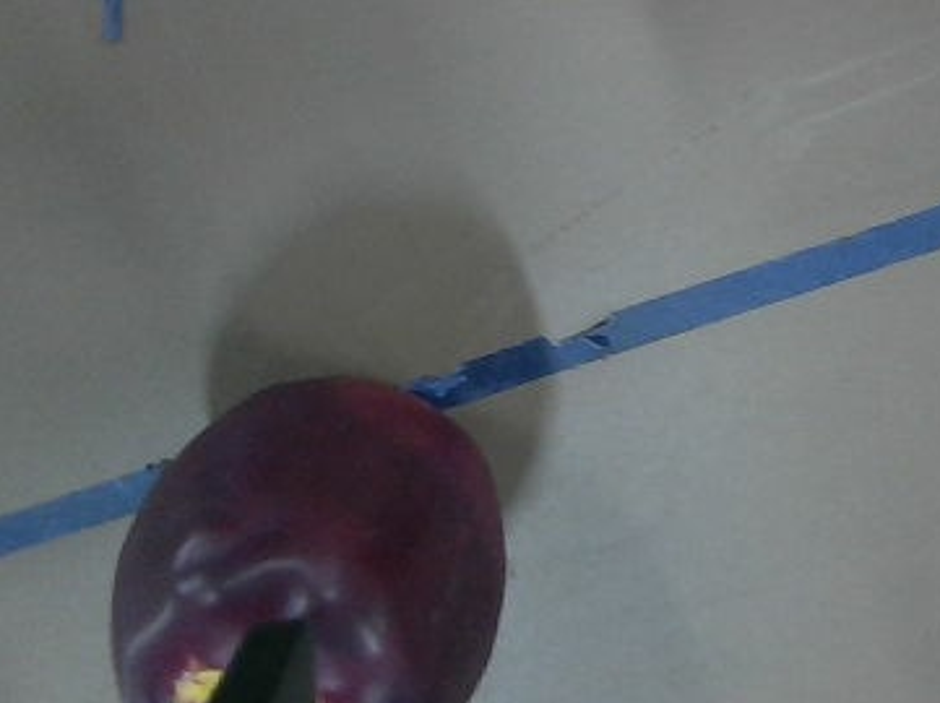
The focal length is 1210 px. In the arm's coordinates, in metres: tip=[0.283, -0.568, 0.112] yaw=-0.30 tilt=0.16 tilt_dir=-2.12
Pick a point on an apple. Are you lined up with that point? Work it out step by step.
Apple: pixel (313, 584)
Spot straight below the gripper: (658, 331)
Gap right in the image ≈ -0.062 m
Gap up in the image ≈ -0.020 m
Image right, in the arm's axes = (cos(yaw), sin(yaw)) = (cos(-0.30), sin(-0.30)) = (0.955, -0.296)
Image up, in the arm's axes = (-sin(yaw), cos(yaw)) = (0.296, 0.955)
Move = gap right * image right + gap up * image up = -0.062 * (0.955, -0.296) + (-0.020) * (0.296, 0.955) = (-0.065, -0.001) m
Goal = tip + move = (0.283, -0.568) + (-0.065, -0.001) = (0.218, -0.569) m
Length of the move = sqrt((-0.065)^2 + (-0.001)^2) = 0.065 m
Lined up (within 0.02 m)? 0.065 >= 0.02, so no
